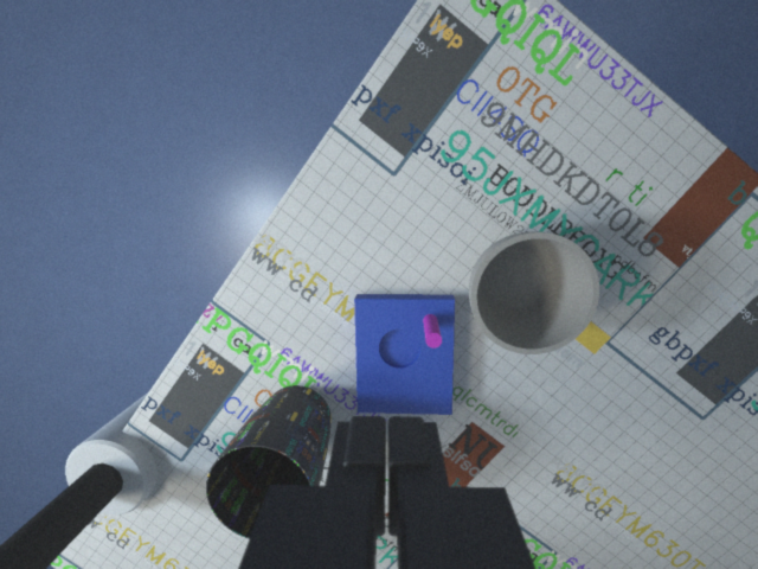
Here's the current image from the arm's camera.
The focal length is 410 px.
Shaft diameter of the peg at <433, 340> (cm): 1.2
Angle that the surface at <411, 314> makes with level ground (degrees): 0
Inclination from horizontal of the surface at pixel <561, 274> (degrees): 73
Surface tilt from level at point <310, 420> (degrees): 86
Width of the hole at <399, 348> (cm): 3.8
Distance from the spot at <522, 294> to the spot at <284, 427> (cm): 23.6
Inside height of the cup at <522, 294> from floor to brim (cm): 6.4
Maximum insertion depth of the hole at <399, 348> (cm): 0.6
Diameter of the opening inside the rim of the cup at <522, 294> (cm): 8.6
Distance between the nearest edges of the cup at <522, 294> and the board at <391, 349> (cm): 1.5
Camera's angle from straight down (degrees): 13
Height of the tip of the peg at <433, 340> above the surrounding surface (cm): 5.2
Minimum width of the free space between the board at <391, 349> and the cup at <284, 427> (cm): 2.8
